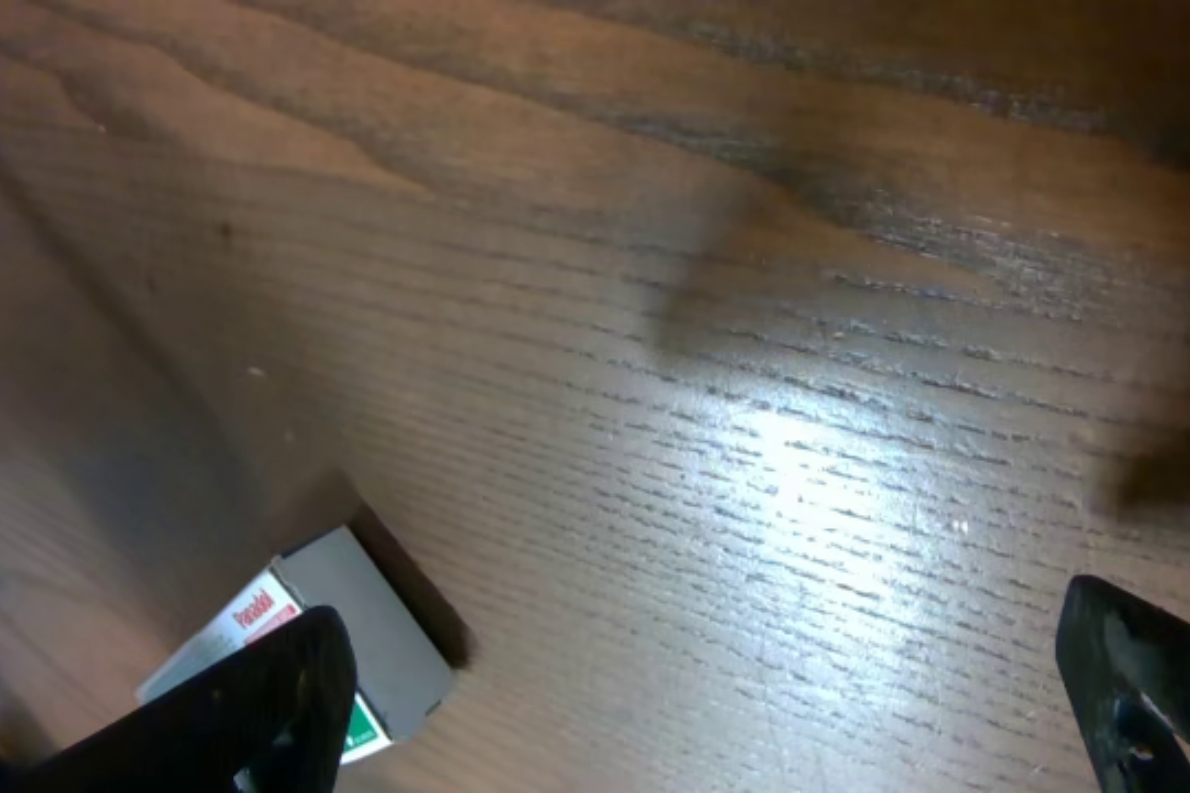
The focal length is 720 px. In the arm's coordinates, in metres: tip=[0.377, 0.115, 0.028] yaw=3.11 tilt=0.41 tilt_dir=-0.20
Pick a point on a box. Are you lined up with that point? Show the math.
Box: pixel (325, 573)
Where the gripper would land: (776, 513)
Gap right in the picture ~ -0.113 m
Gap up in the picture ~ -0.040 m
Picture right, in the arm's axes = (cos(yaw), sin(yaw)) = (cos(3.11), sin(3.11)) = (-1.000, 0.032)
Picture up, in the arm's axes = (-sin(yaw), cos(yaw)) = (-0.032, -1.000)
Move = gap right * picture right + gap up * picture up = -0.113 * (-1.000, 0.032) + (-0.040) * (-0.032, -1.000) = (0.114, 0.036) m
New position = tip + move = (0.377, 0.115) + (0.114, 0.036) = (0.491, 0.151) m
Distance to move = sqrt(0.114**2 + 0.036**2) = 0.120 m
Lined up (within 0.02 m)? 0.120 >= 0.02, so no
